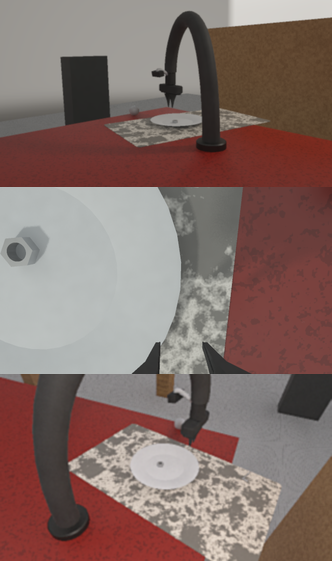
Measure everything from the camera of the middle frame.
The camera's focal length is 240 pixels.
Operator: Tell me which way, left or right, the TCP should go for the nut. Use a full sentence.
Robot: To line up with the nut, the gripper must shift left.
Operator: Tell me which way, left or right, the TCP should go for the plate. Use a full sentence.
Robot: To line up with the plate, the gripper must shift left.
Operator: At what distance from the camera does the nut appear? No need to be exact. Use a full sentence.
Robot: Relative to the camera, the nut sits at a depth of 170 mm.
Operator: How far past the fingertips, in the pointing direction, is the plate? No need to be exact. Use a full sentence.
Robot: The forward offset of the plate from the gripper's fingertips along the approach axis is 39 mm.
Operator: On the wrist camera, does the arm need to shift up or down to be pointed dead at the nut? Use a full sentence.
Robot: In the wrist camera image, pointing straight at the nut requires the gripper to move up.
